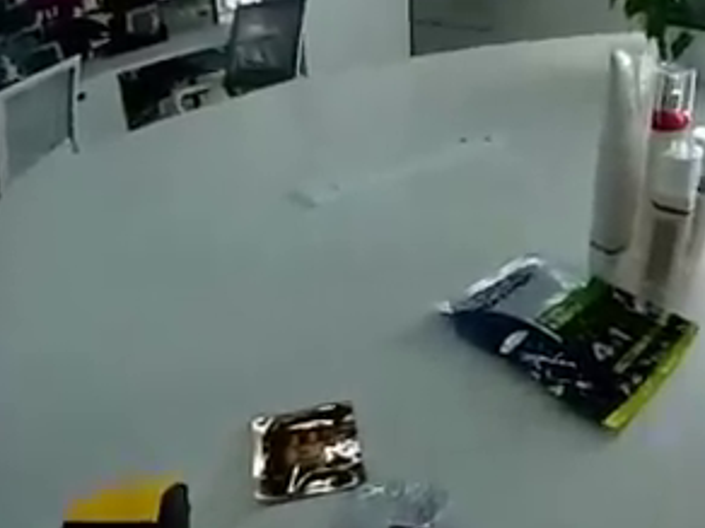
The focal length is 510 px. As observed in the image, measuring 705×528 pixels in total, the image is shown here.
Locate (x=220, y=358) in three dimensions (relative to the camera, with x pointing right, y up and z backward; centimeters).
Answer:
(-9.8, -6.7, -36.0)

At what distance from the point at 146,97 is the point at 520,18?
2.28 meters

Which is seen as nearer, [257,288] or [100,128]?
[257,288]

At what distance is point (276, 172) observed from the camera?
0.64m

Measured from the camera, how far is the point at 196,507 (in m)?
0.26

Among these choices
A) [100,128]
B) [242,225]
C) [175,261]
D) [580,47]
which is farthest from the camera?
[100,128]

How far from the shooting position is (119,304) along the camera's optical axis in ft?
1.43

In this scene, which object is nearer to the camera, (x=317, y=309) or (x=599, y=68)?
(x=317, y=309)

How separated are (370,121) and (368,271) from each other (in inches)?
15.92

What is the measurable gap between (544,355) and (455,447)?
0.09 meters

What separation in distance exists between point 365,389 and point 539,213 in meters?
0.26

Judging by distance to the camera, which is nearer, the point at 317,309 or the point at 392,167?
the point at 317,309

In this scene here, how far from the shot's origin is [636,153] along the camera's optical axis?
0.971ft

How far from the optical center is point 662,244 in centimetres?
29.8

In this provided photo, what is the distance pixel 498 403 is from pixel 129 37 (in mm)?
3676

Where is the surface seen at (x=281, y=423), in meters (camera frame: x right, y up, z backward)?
(-0.047, -0.095, -0.300)

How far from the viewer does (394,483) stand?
0.826 ft

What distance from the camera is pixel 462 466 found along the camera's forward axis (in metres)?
0.25

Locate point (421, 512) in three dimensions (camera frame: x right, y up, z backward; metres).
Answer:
(0.028, -0.125, -0.234)

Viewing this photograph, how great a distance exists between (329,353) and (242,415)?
0.247 feet

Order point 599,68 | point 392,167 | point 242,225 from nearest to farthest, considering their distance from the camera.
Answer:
point 242,225 < point 392,167 < point 599,68

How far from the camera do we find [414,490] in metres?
0.25

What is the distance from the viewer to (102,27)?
337.0 cm
